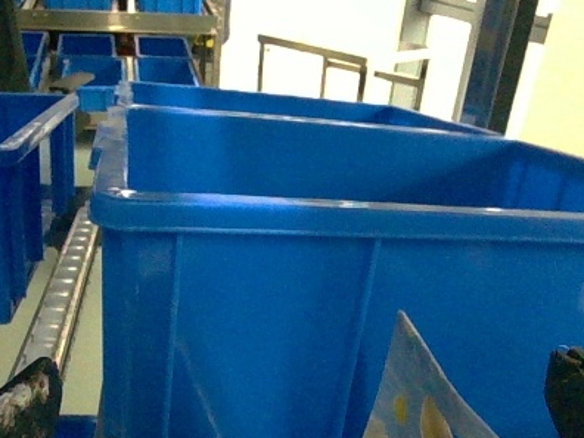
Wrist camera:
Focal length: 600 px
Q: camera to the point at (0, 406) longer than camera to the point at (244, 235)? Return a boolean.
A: False
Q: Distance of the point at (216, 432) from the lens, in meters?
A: 0.323
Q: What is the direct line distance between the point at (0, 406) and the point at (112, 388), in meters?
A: 0.260
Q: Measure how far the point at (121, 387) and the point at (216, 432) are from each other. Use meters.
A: 0.058
